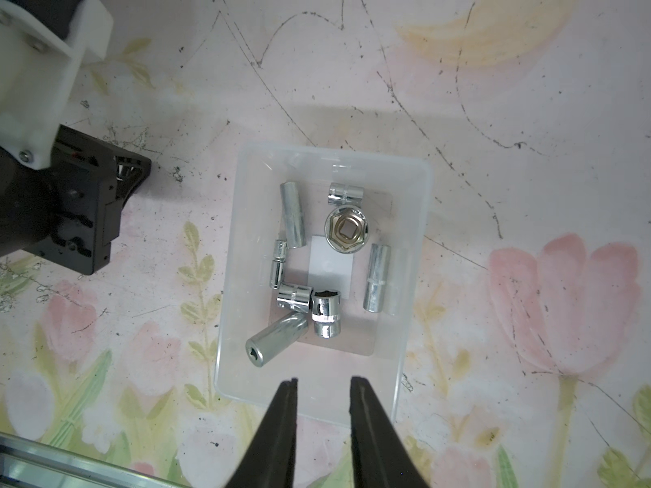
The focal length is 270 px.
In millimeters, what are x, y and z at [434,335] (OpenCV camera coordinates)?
(87, 68, 222)

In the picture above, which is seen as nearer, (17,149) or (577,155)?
(17,149)

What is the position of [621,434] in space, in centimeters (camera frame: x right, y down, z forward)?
(22.0, 13.2, 21.0)

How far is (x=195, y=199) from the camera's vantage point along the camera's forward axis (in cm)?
23.9

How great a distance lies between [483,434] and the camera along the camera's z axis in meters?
0.22

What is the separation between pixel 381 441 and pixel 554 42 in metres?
0.27

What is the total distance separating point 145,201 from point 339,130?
0.605 ft

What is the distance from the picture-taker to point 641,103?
19.4 cm

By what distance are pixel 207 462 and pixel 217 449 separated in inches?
0.63

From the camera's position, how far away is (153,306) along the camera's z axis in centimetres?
25.1

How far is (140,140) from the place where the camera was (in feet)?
0.79

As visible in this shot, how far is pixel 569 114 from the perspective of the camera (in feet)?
0.66

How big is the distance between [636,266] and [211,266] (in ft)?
1.08

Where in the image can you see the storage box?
(230, 262)

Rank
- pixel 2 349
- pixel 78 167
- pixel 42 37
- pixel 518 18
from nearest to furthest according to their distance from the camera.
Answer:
pixel 42 37 < pixel 78 167 < pixel 518 18 < pixel 2 349

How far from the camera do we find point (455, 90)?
208 millimetres

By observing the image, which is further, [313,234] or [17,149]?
[313,234]

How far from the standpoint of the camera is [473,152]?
0.688 feet
